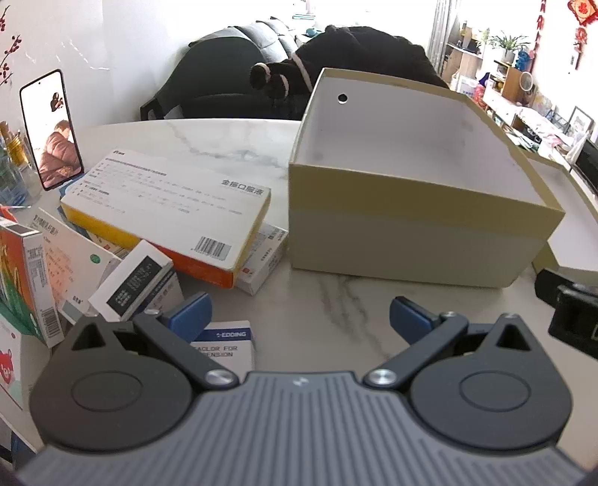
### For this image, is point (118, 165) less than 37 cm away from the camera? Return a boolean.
True

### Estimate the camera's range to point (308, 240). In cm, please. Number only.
22.7

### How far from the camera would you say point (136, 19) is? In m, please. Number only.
0.642

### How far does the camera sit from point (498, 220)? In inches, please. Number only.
7.0

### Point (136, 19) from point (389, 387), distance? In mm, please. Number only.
1167

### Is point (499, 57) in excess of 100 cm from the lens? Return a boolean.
True

